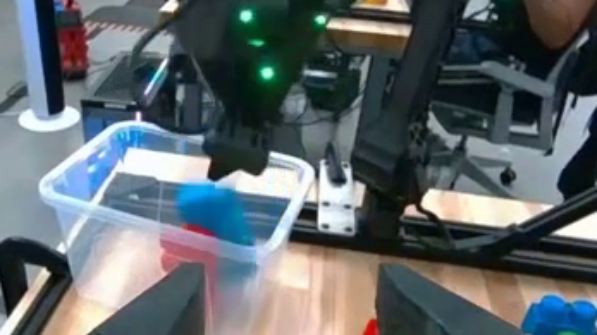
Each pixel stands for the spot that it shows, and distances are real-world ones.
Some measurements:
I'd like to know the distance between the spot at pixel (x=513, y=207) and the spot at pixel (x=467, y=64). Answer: 1189 millimeters
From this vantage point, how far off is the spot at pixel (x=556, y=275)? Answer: 749 millimeters
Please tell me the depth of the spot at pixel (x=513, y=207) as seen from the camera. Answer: 885 millimeters
